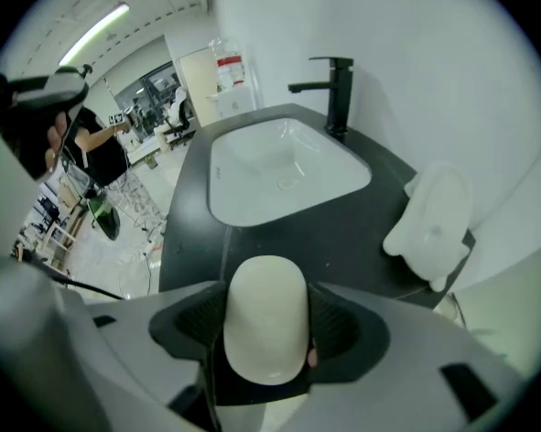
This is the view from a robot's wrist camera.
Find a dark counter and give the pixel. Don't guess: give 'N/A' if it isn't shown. (x=340, y=244)
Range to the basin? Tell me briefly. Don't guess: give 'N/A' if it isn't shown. 464 millimetres or so.
